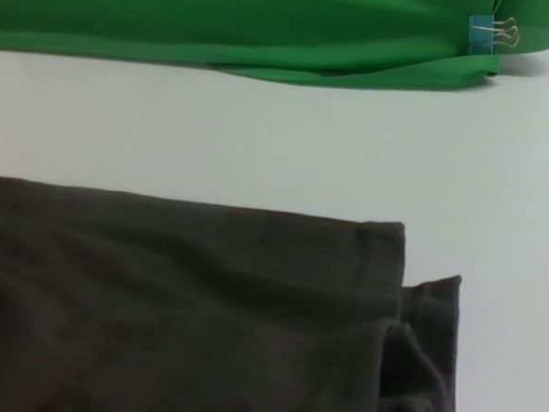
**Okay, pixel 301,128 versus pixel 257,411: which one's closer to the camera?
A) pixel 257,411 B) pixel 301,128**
A) pixel 257,411

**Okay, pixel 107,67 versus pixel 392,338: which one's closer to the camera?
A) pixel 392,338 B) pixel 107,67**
A) pixel 392,338

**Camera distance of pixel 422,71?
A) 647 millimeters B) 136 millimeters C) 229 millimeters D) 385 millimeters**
A) 647 millimeters

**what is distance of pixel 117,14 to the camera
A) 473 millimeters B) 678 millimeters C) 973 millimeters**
B) 678 millimeters

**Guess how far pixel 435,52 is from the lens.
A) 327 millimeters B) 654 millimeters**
B) 654 millimeters

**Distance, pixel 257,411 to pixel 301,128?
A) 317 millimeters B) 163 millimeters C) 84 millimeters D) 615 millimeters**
A) 317 millimeters

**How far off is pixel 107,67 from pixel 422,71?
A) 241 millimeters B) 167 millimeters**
A) 241 millimeters

